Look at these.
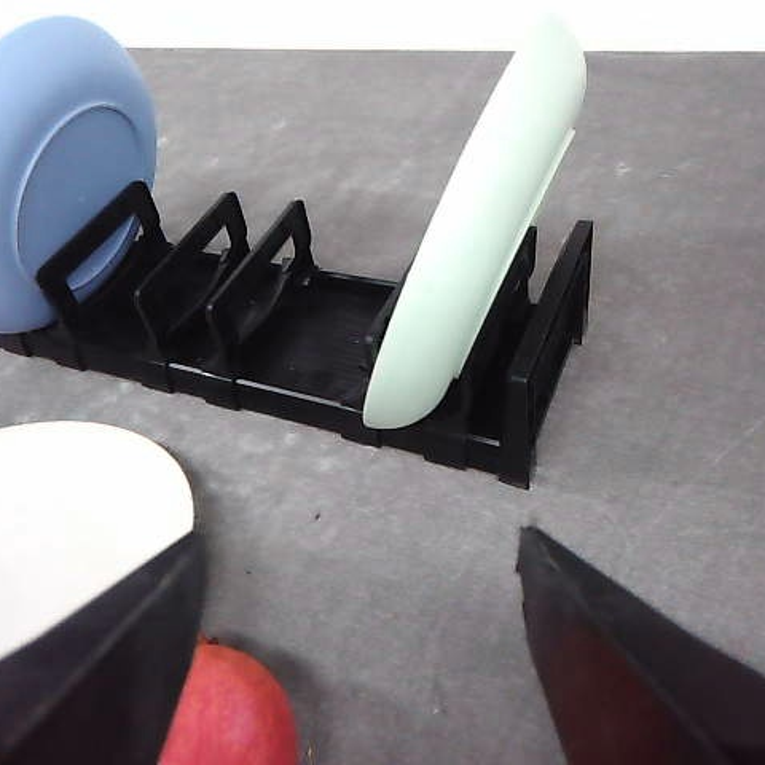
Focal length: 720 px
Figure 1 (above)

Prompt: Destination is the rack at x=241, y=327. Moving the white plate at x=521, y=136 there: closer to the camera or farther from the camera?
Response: farther

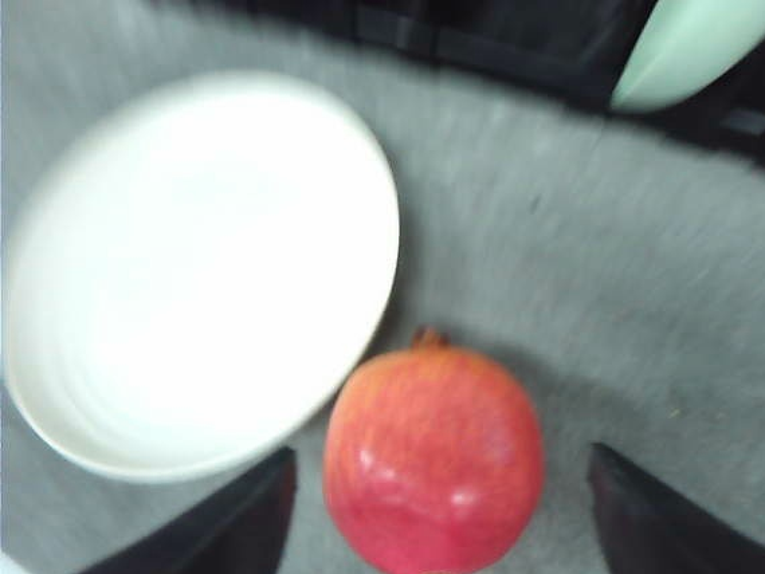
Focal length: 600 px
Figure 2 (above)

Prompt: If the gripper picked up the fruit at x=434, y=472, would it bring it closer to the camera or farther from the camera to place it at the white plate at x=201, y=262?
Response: farther

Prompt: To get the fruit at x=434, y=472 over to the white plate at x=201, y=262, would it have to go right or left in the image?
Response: left

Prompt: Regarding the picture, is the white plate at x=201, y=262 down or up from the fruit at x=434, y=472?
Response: up

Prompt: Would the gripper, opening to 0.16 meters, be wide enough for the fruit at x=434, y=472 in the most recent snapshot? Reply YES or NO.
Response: YES

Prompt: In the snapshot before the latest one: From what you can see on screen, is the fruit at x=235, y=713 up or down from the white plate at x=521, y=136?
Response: down

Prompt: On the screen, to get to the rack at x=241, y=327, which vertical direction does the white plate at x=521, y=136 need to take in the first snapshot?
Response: down

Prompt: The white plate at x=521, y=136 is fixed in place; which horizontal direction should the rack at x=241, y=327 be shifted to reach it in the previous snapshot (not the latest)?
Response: right

